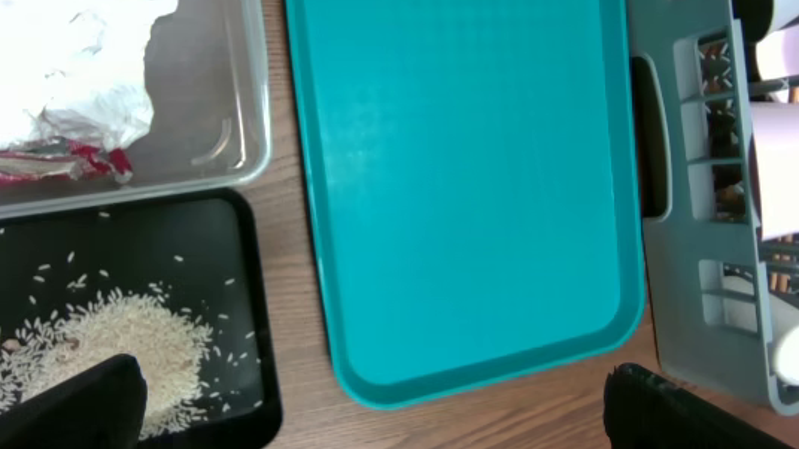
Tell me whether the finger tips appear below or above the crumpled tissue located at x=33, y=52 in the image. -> below
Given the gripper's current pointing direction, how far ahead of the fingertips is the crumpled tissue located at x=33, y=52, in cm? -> 22.3
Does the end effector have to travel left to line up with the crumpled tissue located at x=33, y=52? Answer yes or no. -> yes
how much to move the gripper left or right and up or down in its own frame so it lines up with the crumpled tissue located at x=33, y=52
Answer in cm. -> left by 20.2, up by 3.2
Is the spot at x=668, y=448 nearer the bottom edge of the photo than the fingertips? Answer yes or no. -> yes
